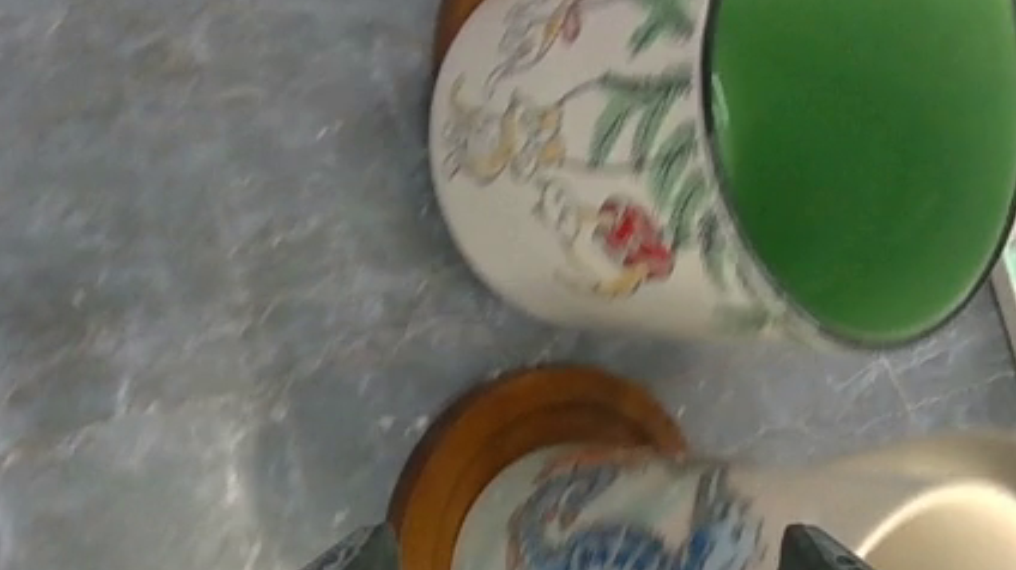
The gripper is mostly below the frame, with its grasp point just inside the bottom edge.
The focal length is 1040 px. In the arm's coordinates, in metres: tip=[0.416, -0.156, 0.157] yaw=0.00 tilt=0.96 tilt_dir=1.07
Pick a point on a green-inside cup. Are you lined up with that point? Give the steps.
Green-inside cup: pixel (863, 32)
Spot straight below the gripper: (271, 456)
Error right in the image ≈ 0.121 m
Error up in the image ≈ 0.107 m
Image right, in the arm's axes = (cos(yaw), sin(yaw)) = (cos(0.00), sin(0.00)) = (1.000, 0.000)
Image up, in the arm's axes = (-sin(yaw), cos(yaw)) = (0.000, 1.000)
Move = error right * image right + error up * image up = 0.121 * (1.000, 0.000) + 0.107 * (0.000, 1.000) = (0.121, 0.107) m
New position = tip + move = (0.416, -0.156) + (0.121, 0.107) = (0.537, -0.049) m
Distance to move = sqrt(0.121^2 + 0.107^2) = 0.162 m
Lined up (within 0.02 m)? 0.162 >= 0.02, so no
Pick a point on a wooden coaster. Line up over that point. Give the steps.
Wooden coaster: pixel (545, 405)
Spot straight below the gripper: (271, 456)
Error right in the image ≈ 0.076 m
Error up in the image ≈ 0.011 m
Image right, in the arm's axes = (cos(yaw), sin(yaw)) = (cos(0.00), sin(0.00)) = (1.000, 0.000)
Image up, in the arm's axes = (-sin(yaw), cos(yaw)) = (0.000, 1.000)
Move = error right * image right + error up * image up = 0.076 * (1.000, 0.000) + 0.011 * (0.000, 1.000) = (0.076, 0.011) m
New position = tip + move = (0.416, -0.156) + (0.076, 0.011) = (0.492, -0.145) m
Distance to move = sqrt(0.076^2 + 0.011^2) = 0.077 m
Lined up before moving (within 0.02 m)? 0.077 >= 0.02, so no
